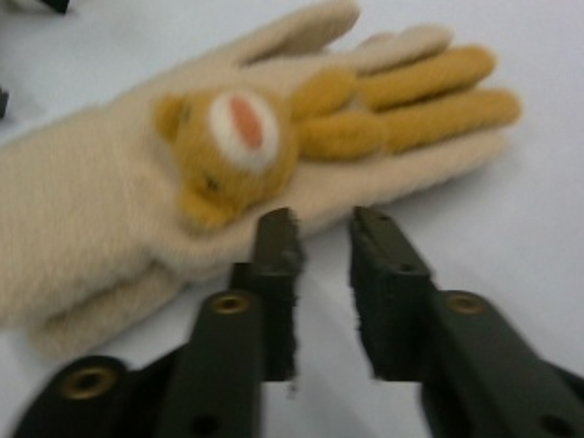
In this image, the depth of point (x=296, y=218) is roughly 11 cm.
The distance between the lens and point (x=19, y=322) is 12 cm.
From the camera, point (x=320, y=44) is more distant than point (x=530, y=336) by 5 cm.
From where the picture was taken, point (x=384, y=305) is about 7 cm away.
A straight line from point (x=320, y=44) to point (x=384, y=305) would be 14 cm long.
